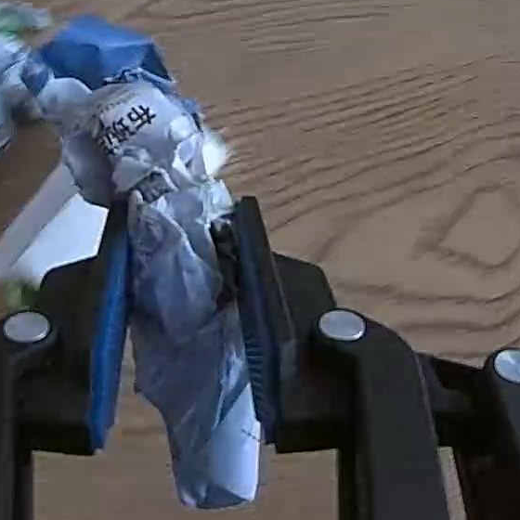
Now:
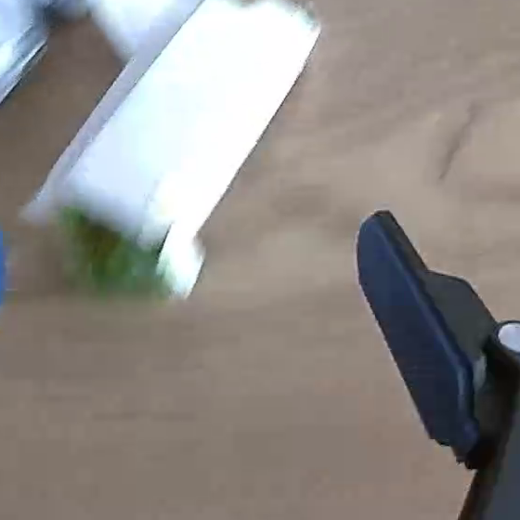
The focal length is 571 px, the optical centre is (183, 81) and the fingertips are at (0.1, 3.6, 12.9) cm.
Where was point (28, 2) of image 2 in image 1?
[0, 102]
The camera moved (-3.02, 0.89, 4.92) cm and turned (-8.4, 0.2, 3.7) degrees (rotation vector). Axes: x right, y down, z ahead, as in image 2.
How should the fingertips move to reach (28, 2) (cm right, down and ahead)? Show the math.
In image 1: (0, 102)
Lens distortion: too large to triangulate
Depth ≈ 24.0 cm
Right of the camera ≈ -6.8 cm
Down from the camera ≈ -3.5 cm
Offset = (right, down, depth) − fingertips = (-6.8, -3.5, 24.0) − (0.1, 3.6, 12.9) = (-6.9, -7.1, 11.1) cm
Between the fingers? no
